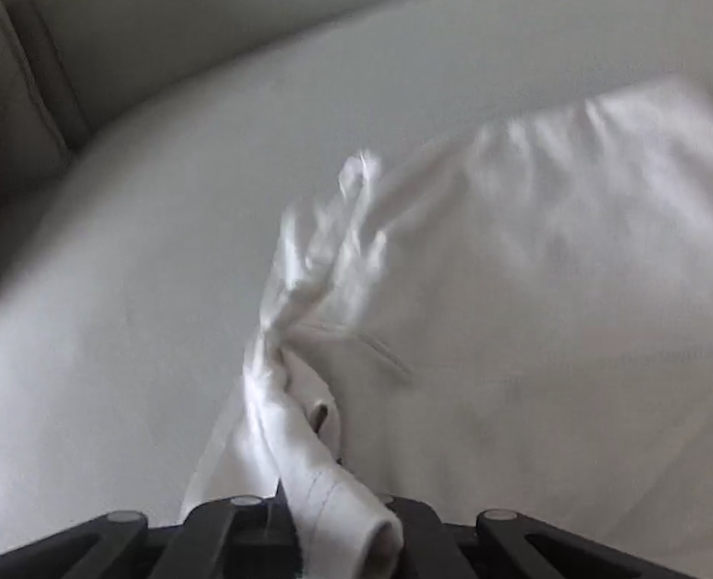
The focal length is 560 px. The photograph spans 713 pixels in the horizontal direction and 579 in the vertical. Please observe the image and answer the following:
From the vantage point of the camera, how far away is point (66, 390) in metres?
0.324

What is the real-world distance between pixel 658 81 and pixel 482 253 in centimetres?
15.9

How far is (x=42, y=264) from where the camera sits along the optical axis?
484 mm

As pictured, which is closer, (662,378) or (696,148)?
(662,378)

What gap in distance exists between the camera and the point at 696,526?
0.130m

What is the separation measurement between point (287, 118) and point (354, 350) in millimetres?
261

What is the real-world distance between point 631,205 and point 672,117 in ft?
0.223

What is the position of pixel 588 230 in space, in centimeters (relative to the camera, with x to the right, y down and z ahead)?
(9.5, -2.6, 21.7)

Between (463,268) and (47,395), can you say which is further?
(47,395)

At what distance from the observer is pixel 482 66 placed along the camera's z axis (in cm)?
34.8

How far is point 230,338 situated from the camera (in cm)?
28.3

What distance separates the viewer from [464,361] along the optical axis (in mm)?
202

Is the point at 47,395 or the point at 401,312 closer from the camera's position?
the point at 401,312

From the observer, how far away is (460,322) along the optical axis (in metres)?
0.215

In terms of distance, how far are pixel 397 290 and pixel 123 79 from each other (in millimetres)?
582

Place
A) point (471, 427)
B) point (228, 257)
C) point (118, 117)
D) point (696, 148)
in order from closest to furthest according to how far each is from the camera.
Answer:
point (471, 427), point (696, 148), point (228, 257), point (118, 117)

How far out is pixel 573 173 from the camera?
9.00 inches

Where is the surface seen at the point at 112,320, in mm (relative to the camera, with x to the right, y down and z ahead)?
(-162, 19, 349)

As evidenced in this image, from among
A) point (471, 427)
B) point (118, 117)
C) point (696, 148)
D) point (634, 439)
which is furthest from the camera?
point (118, 117)

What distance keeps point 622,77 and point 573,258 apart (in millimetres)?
152

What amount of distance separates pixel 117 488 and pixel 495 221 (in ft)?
0.721

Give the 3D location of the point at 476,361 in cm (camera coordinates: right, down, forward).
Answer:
(4.4, 2.6, 20.0)

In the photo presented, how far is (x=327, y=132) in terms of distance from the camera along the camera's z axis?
374mm
